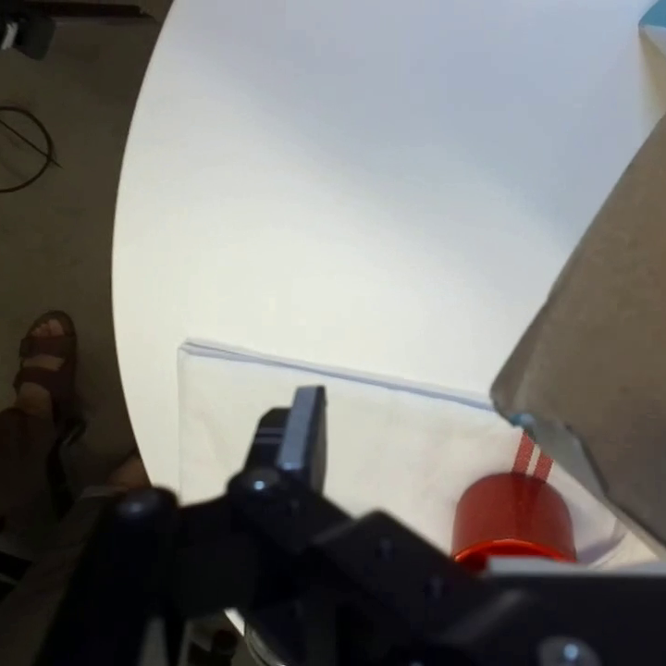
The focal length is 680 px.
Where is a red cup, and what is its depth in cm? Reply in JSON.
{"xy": [513, 524], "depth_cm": 41.6}
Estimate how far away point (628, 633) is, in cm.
8.5
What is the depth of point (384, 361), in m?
0.467
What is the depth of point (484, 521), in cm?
42.5
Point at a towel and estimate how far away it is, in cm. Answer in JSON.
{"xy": [419, 437], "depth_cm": 47.9}
